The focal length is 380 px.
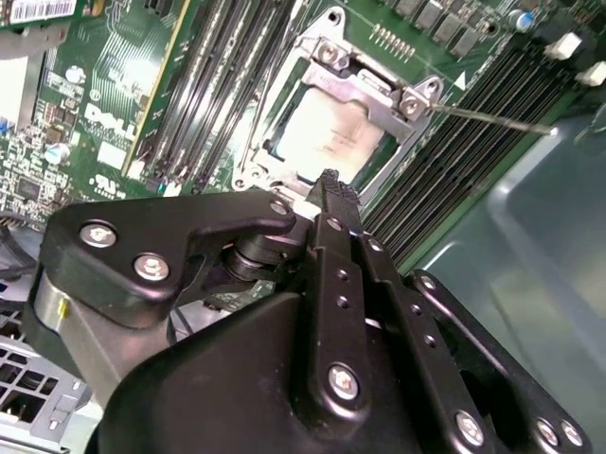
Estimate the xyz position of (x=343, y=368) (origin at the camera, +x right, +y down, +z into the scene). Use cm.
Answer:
(0.7, 2.5, 6.5)

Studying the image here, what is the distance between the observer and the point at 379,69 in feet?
0.557

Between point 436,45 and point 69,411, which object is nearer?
point 436,45

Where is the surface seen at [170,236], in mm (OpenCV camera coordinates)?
(-28, 3, 80)

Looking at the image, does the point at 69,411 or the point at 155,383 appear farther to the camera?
the point at 69,411

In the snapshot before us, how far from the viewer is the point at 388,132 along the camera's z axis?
7.28 inches

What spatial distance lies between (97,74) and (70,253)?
14.7 cm

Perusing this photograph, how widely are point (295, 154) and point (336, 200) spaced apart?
2.22 inches

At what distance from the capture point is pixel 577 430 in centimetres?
8.2

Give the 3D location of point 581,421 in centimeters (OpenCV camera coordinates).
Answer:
(9.1, 6.4, 12.0)

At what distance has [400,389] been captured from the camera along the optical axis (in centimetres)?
7.6

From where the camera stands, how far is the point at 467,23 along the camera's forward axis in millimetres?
162

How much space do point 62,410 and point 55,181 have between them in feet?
0.447

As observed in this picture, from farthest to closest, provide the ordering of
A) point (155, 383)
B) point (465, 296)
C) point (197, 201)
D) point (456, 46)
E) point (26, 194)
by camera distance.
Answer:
1. point (26, 194)
2. point (465, 296)
3. point (456, 46)
4. point (197, 201)
5. point (155, 383)

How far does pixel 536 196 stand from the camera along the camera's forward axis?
18.2 cm

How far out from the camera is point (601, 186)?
153 mm

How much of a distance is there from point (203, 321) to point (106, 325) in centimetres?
22.5

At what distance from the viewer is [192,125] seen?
18.7 centimetres

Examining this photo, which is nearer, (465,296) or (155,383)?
(155,383)

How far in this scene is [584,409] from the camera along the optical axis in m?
0.121

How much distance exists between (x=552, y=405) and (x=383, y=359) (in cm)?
4.2

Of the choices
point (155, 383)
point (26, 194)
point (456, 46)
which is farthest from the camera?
point (26, 194)

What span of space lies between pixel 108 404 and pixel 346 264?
6.2 cm
